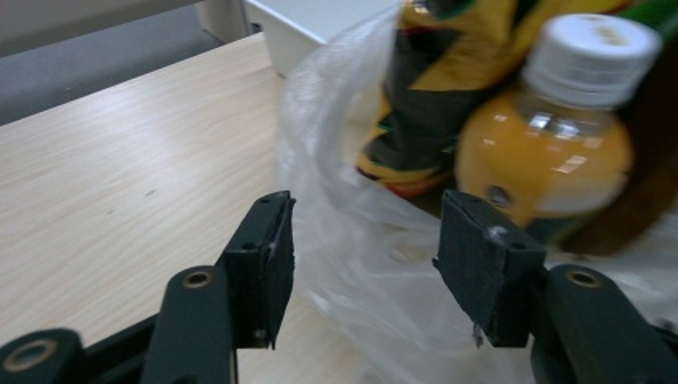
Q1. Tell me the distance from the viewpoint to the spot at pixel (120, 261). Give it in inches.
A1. about 9.8in

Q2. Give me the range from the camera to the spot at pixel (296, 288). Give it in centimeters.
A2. about 23.0cm

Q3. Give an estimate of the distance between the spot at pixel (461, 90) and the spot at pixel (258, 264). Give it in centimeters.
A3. about 11.9cm

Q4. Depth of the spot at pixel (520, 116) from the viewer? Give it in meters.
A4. about 0.126m

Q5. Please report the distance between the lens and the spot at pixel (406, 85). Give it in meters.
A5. about 0.166m

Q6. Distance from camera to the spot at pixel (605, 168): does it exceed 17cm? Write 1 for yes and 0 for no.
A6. 0

